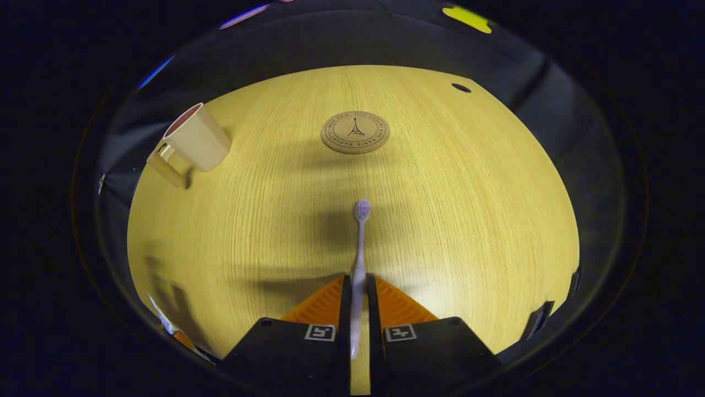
1. Would the round cork coaster at (x=355, y=132) be farther from the viewpoint than the pale purple toothbrush at (x=359, y=242)? (yes/no)
Yes
2. How much farther away does the spot at pixel (x=222, y=176) sit than the spot at pixel (x=368, y=219)? In cm, please.
2.8 cm
3. Which is the closer of the two, the desktop at (x=468, y=193) or the spot at pixel (x=354, y=101)?
The desktop at (x=468, y=193)
4. What distance is the spot at pixel (x=467, y=306) from the camera at? In cm, please.
12.3 cm
